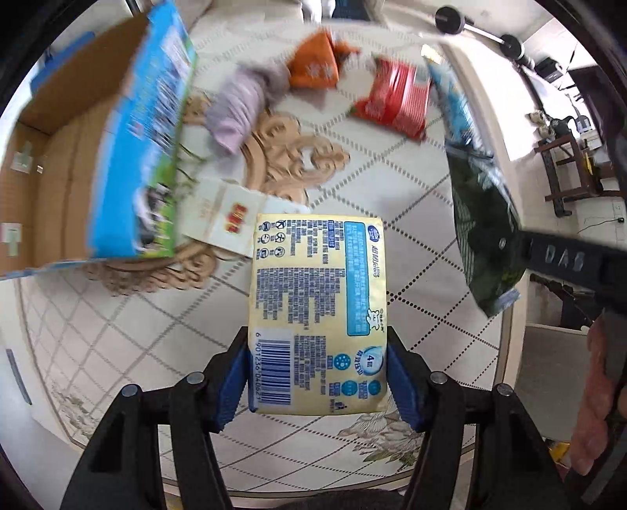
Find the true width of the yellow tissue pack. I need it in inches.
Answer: 2.4 in
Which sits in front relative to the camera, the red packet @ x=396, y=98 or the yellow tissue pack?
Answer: The yellow tissue pack
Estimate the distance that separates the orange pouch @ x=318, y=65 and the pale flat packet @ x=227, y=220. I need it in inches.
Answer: 6.9 in
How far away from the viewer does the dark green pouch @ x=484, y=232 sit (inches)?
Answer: 5.6 in
